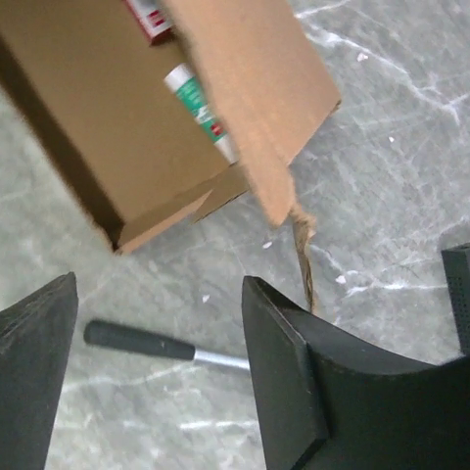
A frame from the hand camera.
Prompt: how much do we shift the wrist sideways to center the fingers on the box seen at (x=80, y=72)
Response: 6.4 cm left

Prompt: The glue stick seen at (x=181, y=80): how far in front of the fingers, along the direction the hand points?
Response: 20.9 cm

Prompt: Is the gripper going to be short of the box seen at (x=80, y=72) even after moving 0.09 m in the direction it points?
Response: yep

